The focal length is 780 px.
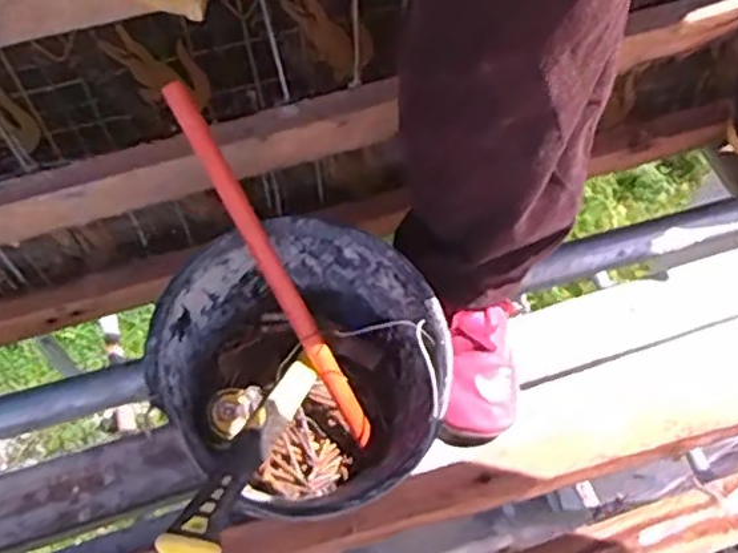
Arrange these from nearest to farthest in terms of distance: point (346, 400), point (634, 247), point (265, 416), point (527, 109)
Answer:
1. point (527, 109)
2. point (265, 416)
3. point (346, 400)
4. point (634, 247)

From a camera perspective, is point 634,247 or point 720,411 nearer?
point 720,411

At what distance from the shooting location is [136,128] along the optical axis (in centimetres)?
79.8

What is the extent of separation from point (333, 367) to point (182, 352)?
142mm

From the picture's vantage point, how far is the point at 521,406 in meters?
0.824

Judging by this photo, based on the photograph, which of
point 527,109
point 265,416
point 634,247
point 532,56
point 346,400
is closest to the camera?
point 532,56

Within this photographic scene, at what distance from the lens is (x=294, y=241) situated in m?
0.751

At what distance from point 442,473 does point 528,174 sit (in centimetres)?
32.3

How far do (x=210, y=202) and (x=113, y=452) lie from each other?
30.0 centimetres

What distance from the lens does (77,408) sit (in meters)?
0.868

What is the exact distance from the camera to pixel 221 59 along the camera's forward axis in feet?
2.489

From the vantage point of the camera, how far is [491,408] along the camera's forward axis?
805 mm

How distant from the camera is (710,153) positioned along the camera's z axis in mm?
1113

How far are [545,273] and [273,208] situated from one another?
337 millimetres

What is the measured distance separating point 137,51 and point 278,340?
31.2cm

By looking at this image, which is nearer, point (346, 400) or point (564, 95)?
point (564, 95)

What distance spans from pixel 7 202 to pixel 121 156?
118 mm

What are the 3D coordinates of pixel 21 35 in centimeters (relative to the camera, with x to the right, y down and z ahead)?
(-28.1, -19.6, 63.5)

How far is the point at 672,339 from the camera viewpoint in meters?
0.879

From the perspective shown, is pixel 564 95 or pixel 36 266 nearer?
pixel 564 95

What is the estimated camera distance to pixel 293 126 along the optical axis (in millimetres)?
809

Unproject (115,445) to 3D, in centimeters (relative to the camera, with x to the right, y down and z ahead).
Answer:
(-27.5, 18.3, 84.6)

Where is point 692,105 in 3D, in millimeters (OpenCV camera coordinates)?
(432, -229, 1031)
